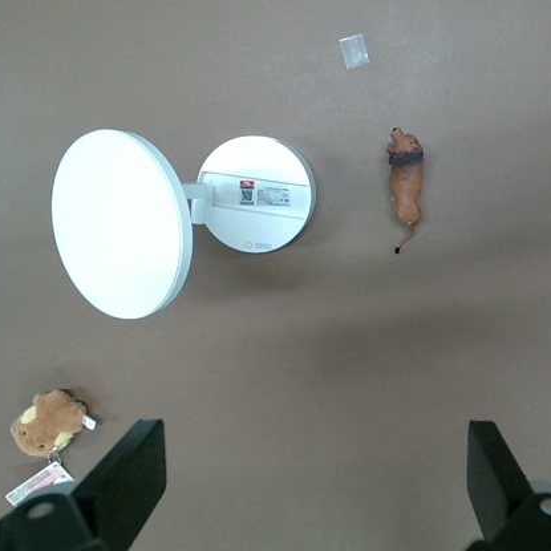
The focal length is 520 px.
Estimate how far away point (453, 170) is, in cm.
53.1
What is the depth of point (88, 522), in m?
0.111
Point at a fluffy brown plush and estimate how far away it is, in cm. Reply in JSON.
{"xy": [48, 424], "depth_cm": 57.8}
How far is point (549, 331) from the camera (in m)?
0.552
